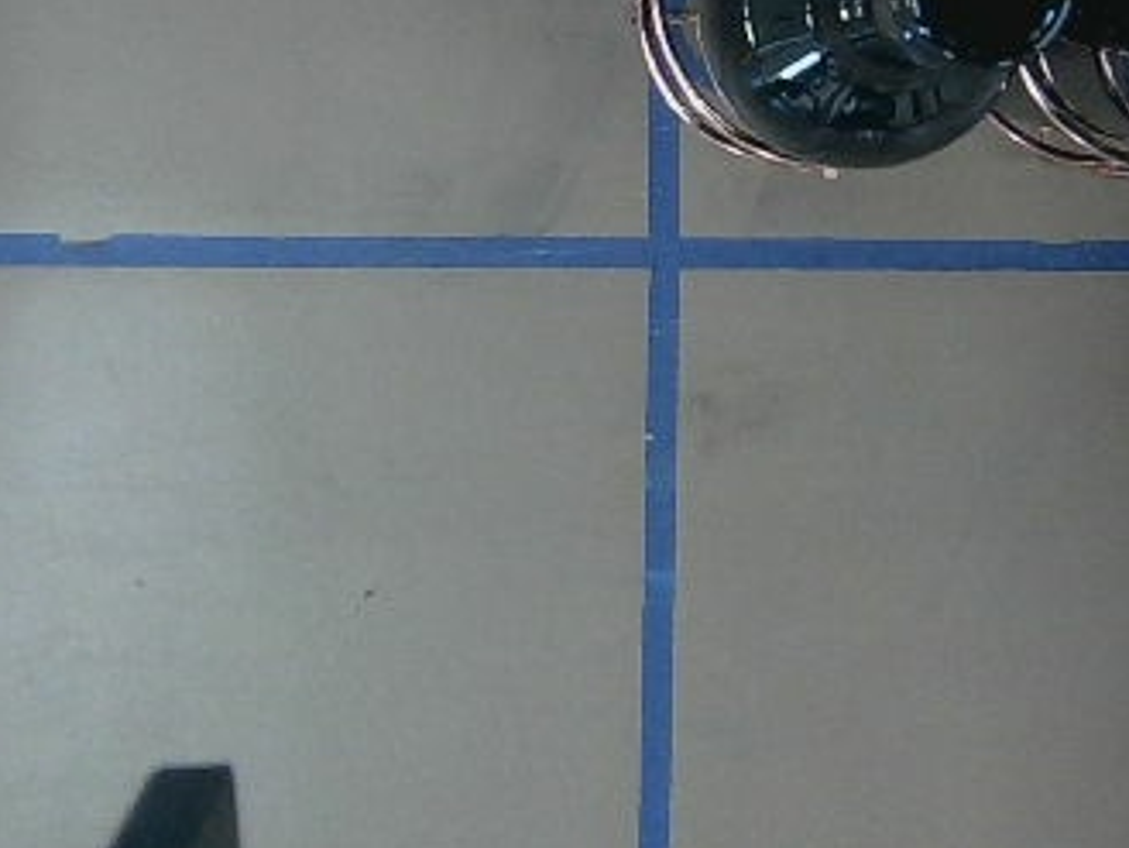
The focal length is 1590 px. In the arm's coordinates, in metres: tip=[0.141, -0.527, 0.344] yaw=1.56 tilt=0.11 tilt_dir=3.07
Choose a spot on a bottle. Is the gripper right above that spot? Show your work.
Bottle: at (828, 25)
Going straight down, the gripper lands at: (631, 402)
Gap right in the image ≈ 0.035 m
Gap up in the image ≈ 0.095 m
Image right, in the arm's axes = (cos(yaw), sin(yaw)) = (cos(1.56), sin(1.56)) = (0.011, 1.000)
Image up, in the arm's axes = (-sin(yaw), cos(yaw)) = (-1.000, 0.011)
Move = gap right * image right + gap up * image up = 0.035 * (0.011, 1.000) + 0.095 * (-1.000, 0.011) = (-0.095, 0.036) m
Goal = tip + move = (0.141, -0.527) + (-0.095, 0.036) = (0.046, -0.491) m
Length of the move = sqrt((-0.095)^2 + 0.036^2) = 0.102 m
Lined up (within 0.02 m)? 0.102 >= 0.02, so no
